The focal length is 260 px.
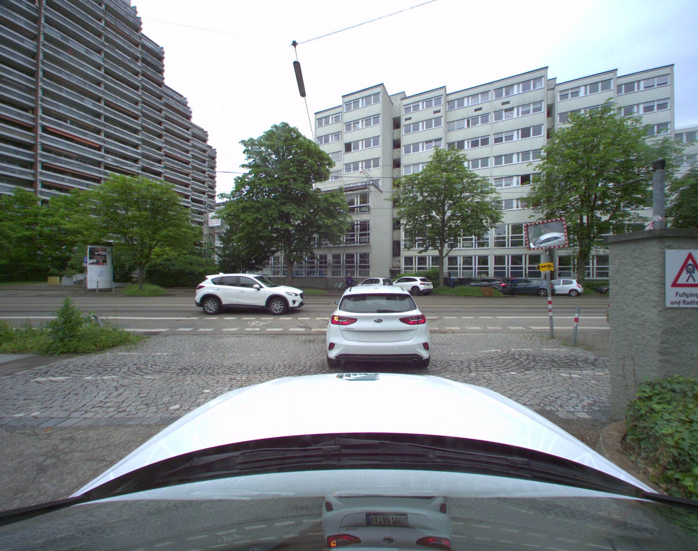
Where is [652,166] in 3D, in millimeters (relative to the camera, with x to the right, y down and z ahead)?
(3025, -1077, 2645)

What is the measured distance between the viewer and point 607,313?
9.38 feet

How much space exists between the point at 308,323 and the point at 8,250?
38.3 meters

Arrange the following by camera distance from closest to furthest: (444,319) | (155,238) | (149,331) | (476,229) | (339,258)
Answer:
1. (149,331)
2. (444,319)
3. (476,229)
4. (155,238)
5. (339,258)

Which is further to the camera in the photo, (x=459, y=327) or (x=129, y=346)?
(x=459, y=327)

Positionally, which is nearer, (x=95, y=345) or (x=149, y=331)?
(x=95, y=345)

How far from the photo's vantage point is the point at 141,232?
20364 millimetres

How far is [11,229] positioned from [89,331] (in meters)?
44.2

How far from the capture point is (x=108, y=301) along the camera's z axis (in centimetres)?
1559

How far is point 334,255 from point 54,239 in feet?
116

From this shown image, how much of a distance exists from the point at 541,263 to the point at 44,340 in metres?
12.6

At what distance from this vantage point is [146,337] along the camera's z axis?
7.09 m

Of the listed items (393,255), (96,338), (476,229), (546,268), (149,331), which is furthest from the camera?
(393,255)

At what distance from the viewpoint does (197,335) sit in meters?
7.69

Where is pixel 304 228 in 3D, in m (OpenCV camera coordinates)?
(-4.28, -3.91, 22.78)

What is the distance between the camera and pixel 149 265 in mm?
27162

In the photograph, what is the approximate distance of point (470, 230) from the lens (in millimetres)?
20608

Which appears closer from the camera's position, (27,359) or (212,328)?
(27,359)

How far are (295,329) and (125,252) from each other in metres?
27.8

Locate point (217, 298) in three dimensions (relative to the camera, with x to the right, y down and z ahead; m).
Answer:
(-5.52, 0.97, 10.61)

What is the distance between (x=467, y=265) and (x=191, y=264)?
33583mm

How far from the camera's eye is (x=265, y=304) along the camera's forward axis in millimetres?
10654

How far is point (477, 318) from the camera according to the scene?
32.3ft
